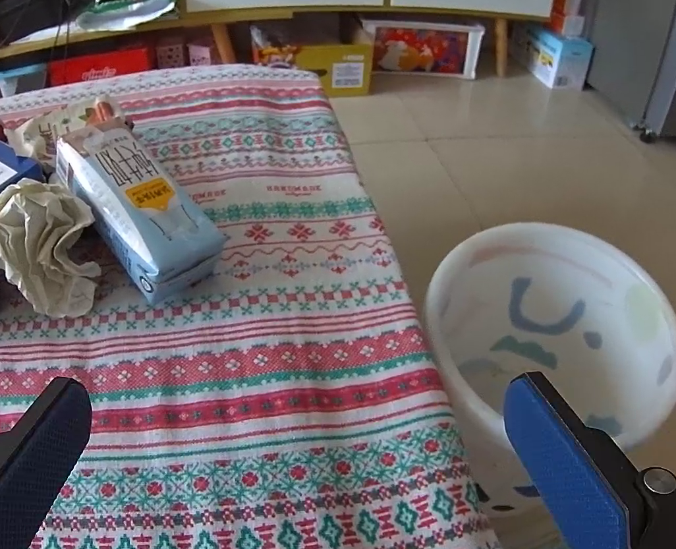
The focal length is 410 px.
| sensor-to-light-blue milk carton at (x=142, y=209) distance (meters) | 0.240 |
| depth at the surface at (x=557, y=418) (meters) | 0.084 |
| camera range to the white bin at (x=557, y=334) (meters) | 0.392 |
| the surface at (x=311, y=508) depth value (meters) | 0.193 |
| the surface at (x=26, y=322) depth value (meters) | 0.243 |
